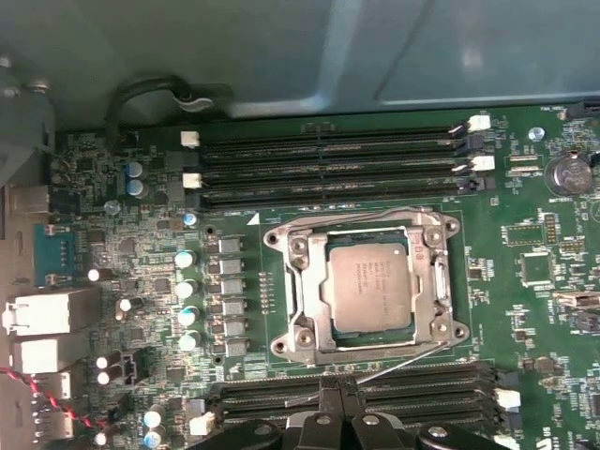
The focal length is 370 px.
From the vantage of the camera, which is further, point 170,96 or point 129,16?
point 170,96

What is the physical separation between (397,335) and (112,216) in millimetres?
159

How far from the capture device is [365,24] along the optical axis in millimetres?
121

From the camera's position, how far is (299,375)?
189 millimetres

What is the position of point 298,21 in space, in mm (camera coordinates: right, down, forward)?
(-1, -69, 123)

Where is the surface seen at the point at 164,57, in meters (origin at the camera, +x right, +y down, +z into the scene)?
(-0.051, -0.065, 0.139)

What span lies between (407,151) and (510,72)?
2.23 inches

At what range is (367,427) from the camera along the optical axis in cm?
10.2

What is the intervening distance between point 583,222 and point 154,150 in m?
0.233

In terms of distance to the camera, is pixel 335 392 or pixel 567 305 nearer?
pixel 335 392

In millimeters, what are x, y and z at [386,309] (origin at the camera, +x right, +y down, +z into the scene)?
(43, 40, 185)

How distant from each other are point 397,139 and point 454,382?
0.424 feet

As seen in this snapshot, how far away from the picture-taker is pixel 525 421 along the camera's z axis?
193 millimetres

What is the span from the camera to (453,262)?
0.195 m

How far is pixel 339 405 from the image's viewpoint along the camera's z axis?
123 millimetres

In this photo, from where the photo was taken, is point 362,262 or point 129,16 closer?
point 129,16

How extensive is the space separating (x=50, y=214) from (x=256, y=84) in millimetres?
113

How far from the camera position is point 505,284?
196 millimetres

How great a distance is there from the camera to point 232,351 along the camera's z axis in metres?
0.182

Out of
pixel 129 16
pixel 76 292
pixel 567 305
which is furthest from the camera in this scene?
pixel 567 305

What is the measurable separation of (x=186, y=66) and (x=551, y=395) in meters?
0.240

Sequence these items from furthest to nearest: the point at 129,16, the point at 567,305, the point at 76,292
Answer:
the point at 567,305
the point at 76,292
the point at 129,16

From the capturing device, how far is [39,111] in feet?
0.482
